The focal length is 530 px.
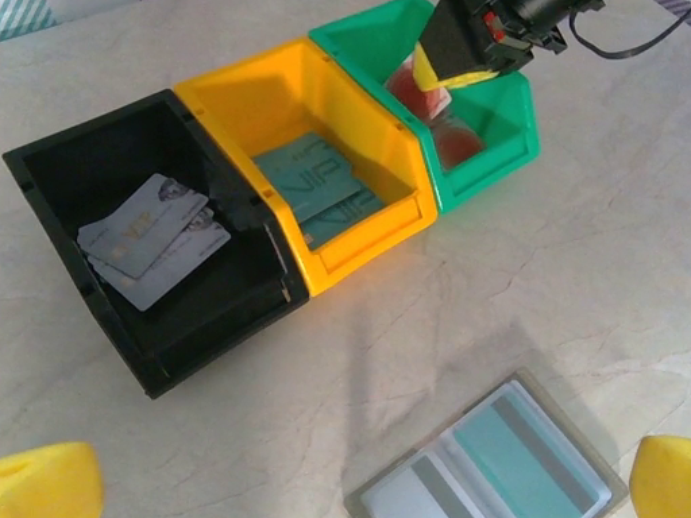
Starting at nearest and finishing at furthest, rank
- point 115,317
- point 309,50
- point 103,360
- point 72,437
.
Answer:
point 115,317
point 72,437
point 103,360
point 309,50

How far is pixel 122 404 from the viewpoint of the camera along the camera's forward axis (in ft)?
1.140

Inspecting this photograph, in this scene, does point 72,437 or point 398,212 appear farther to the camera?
point 398,212

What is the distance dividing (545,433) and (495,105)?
273 millimetres

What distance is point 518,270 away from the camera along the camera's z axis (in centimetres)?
42.4

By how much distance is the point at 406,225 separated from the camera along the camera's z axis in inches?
15.61

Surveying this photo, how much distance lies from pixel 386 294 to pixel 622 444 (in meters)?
0.195

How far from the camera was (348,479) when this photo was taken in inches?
13.09

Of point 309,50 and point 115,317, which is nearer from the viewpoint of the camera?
point 115,317

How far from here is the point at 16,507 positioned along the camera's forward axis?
2.87 inches

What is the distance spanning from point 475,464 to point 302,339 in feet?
0.471

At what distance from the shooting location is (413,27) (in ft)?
1.583

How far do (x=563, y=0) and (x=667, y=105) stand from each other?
0.296 m

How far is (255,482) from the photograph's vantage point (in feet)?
1.076

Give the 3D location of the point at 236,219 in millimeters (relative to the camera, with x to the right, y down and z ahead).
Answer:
(-77, -28, 382)

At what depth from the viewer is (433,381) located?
37.1 cm

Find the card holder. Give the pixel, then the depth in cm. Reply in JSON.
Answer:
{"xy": [483, 488], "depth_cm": 32.7}

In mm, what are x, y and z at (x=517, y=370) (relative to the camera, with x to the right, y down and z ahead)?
(123, 79, 372)

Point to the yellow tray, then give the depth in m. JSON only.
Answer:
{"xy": [261, 84], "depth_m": 0.431}
